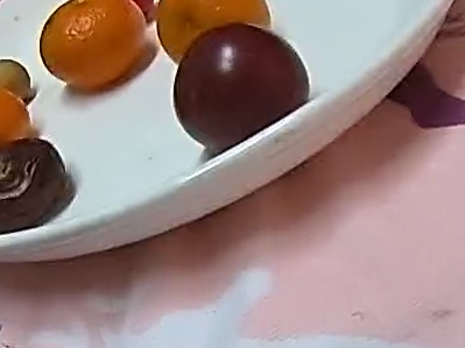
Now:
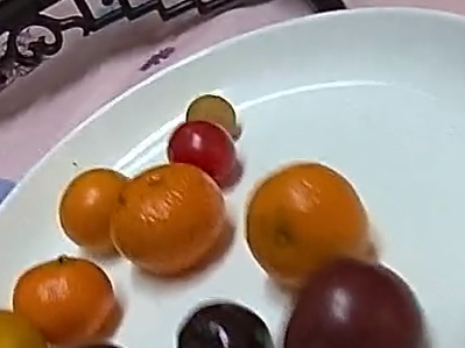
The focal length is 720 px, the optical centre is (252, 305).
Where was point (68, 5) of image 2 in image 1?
out of view
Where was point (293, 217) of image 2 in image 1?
[196, 4]
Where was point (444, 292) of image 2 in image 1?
[342, 69]
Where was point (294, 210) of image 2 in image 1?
out of view
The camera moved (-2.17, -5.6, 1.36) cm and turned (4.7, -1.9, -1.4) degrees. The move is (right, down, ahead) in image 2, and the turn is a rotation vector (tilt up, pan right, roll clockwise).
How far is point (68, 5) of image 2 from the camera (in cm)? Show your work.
Same point in image 1: out of view, so can't triangulate
Depth: about 44.7 cm
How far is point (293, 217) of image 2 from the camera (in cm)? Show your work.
Same point in image 1: (196, 4)
Lens distortion: too large to triangulate
Depth: about 22.4 cm
